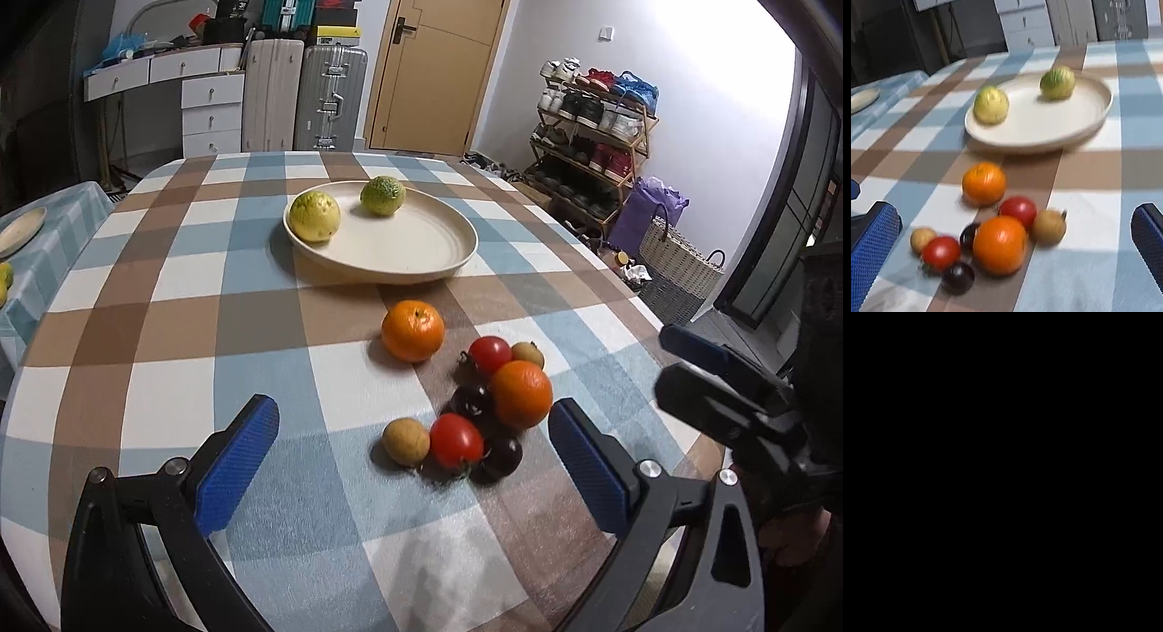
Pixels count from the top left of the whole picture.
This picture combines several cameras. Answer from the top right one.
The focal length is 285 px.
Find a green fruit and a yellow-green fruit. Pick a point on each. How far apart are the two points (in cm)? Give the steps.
Green fruit: at (1057, 83), depth ≈ 37.1 cm
Yellow-green fruit: at (991, 104), depth ≈ 35.6 cm
Gap in the image plane ≈ 9.1 cm
Depth gap = 37.1 − 35.6 = 1.5 cm
Total distance = √(gap in the image plane² + depth gap²) = √(9.1² + 1.5²) = 9.2 cm
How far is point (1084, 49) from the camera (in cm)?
57.3
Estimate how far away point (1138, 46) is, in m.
0.53
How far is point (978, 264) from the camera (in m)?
0.20
